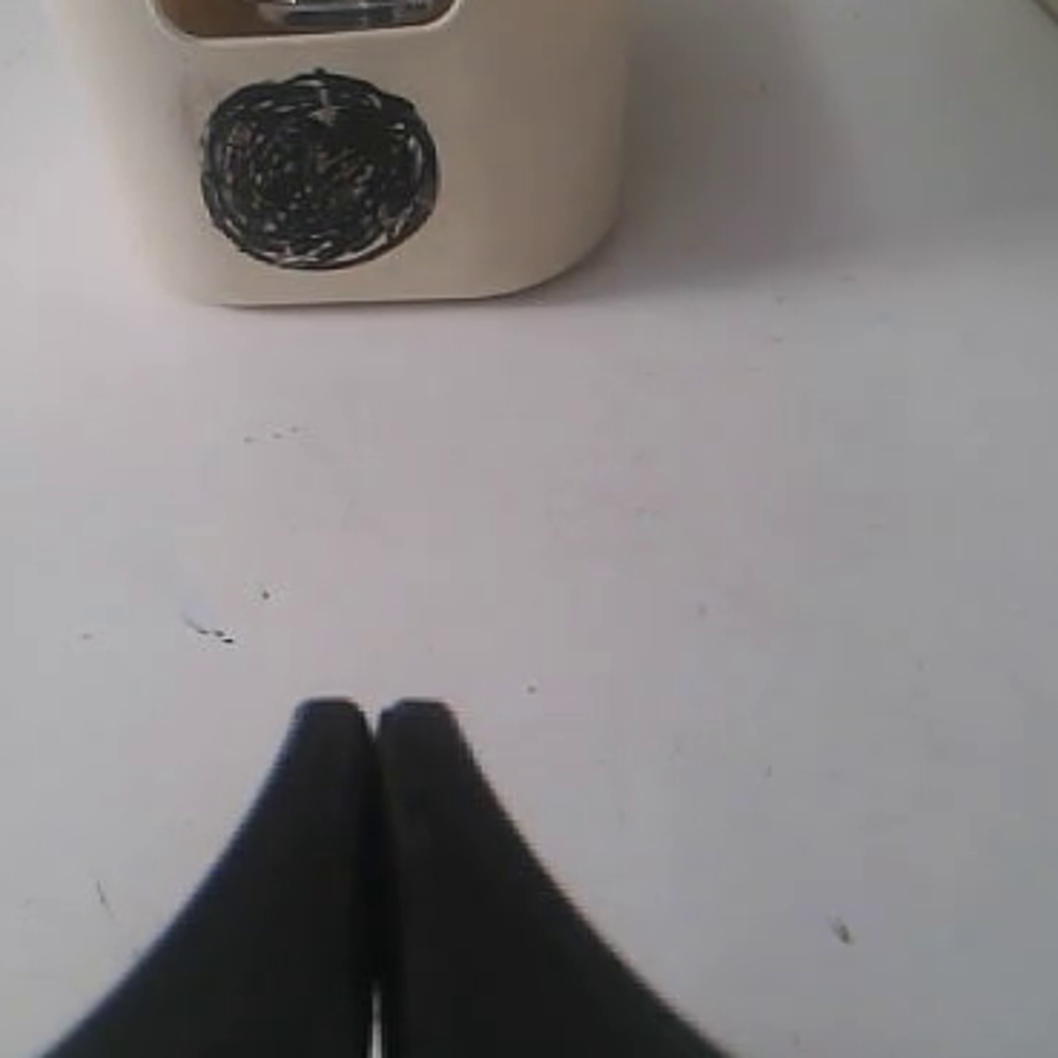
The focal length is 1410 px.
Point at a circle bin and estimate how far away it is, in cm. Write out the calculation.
Pixel: (531, 121)
Edges: (78, 55), (626, 55)
Apparent span = 626 - 78 = 548 px
True span ≈ 15.1 cm
Depth = focal length · true span / apparent span = 1410 · 15.1 / 548 = 38.9 cm
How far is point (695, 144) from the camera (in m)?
0.486
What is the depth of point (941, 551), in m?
0.327
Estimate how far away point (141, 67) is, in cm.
37.5
